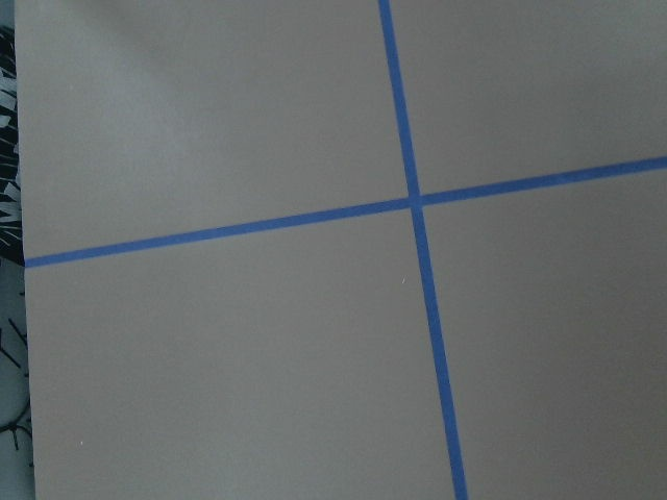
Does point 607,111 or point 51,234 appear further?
point 51,234

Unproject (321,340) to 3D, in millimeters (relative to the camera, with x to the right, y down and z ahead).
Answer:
(-11, 76, 421)

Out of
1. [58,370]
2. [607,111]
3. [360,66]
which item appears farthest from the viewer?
[58,370]

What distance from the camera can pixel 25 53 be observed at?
1.678 feet

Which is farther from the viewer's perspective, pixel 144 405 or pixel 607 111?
pixel 144 405

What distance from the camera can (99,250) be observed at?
1.545 ft

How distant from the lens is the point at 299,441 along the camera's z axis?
416mm

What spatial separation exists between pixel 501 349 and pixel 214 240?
0.268 meters

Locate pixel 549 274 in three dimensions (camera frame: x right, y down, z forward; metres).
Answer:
(0.173, 0.017, 0.389)

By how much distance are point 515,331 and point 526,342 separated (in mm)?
12

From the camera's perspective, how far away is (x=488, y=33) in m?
0.419

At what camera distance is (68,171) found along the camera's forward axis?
487 millimetres

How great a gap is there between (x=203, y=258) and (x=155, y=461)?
18.9cm

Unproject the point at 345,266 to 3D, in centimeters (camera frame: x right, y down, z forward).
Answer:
(1.0, 1.2, 42.3)

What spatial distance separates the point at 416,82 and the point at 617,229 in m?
0.205

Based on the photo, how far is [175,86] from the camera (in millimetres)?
472

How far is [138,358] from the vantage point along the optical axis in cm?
45.2

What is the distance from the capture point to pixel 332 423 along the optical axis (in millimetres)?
412

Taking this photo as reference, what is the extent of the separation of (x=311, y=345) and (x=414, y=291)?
0.331ft

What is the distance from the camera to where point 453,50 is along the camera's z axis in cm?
42.3

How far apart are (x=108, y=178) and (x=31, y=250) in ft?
0.358

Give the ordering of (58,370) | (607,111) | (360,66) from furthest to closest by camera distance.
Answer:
(58,370)
(360,66)
(607,111)

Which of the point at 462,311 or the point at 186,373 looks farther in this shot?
the point at 186,373
